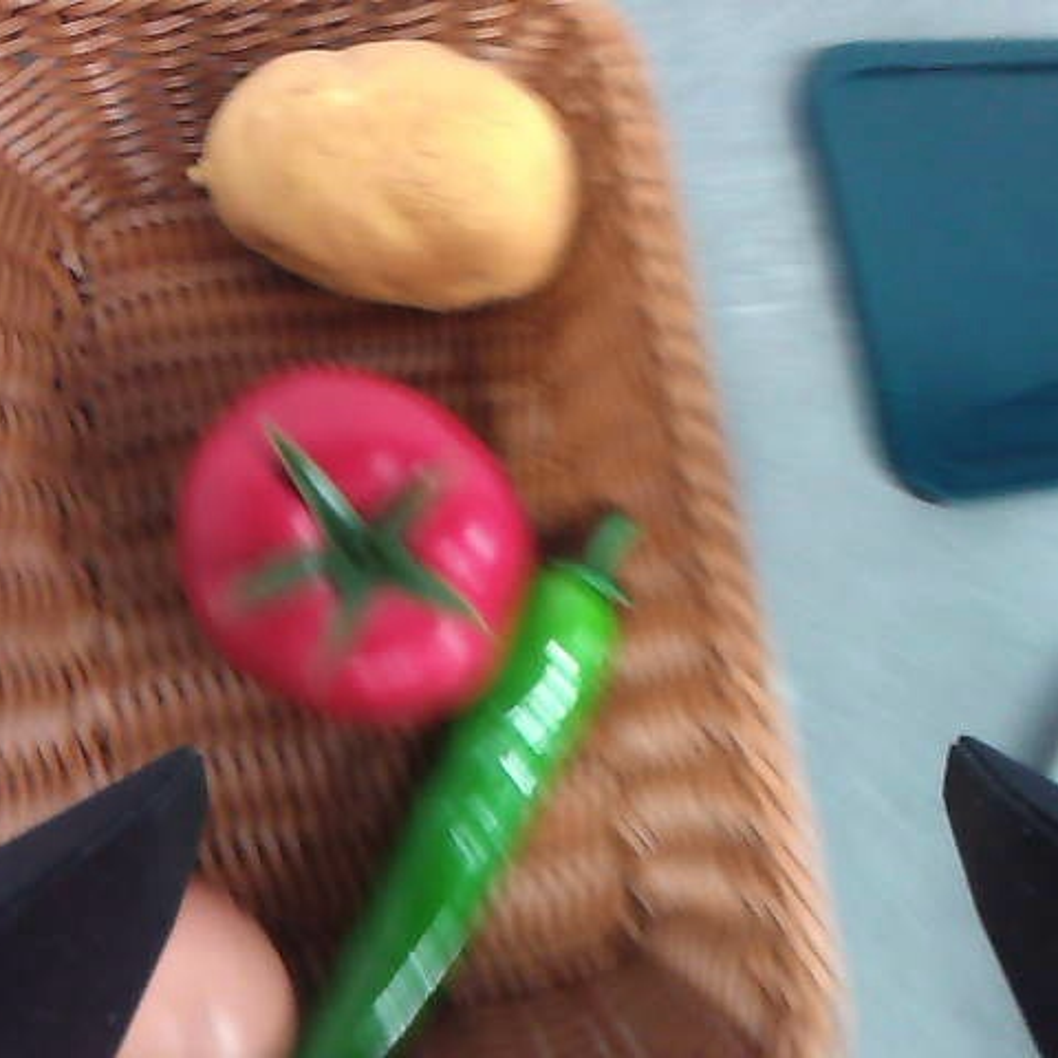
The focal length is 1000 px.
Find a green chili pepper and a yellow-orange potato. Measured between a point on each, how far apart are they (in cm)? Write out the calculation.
Green chili pepper: at (488, 805), depth ~ 24.5 cm
Yellow-orange potato: at (393, 168), depth ~ 24.3 cm
Gap in the image plane ~ 15.7 cm
Depth gap = 24.5 - 24.3 = 0.2 cm
Straight-line distance = sqrt(gap in the image plane**2 + depth gap**2) = sqrt(15.7**2 + 0.2**2) = 15.7 cm
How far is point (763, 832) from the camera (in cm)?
23.0
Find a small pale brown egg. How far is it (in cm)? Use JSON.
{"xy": [214, 995], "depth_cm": 22.0}
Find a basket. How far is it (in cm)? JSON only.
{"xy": [14, 422], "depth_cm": 25.1}
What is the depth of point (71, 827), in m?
0.100
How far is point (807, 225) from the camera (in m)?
0.342
